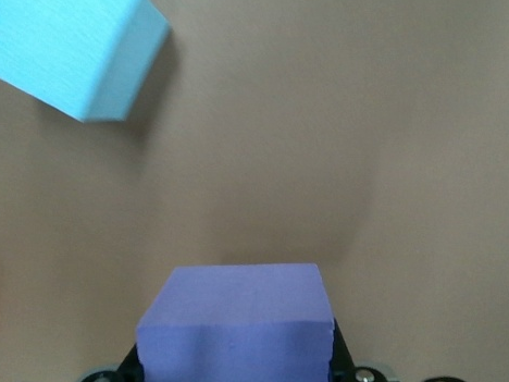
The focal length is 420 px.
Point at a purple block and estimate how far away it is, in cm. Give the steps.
Position in the image: (236, 339)
Edge pixels: (138, 353), (331, 353)
Apparent size = 331 - 138 = 193 px
Real size ≈ 5.7 cm
Depth = focal length * real size / apparent size = 420 * 5.7 / 193 = 12.4 cm
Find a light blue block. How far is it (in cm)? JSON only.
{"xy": [47, 21], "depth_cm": 16.8}
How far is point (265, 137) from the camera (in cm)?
23.8
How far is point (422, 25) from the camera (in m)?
0.231
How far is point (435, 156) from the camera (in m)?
0.244
